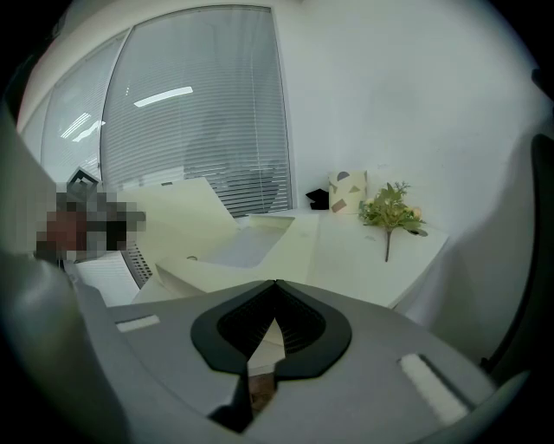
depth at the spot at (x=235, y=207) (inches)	26.0
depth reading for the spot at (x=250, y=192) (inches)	26.1
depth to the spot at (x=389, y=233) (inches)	11.1
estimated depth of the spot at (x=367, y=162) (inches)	20.0
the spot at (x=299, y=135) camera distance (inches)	23.8
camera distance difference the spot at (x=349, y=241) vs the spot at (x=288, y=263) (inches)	6.2
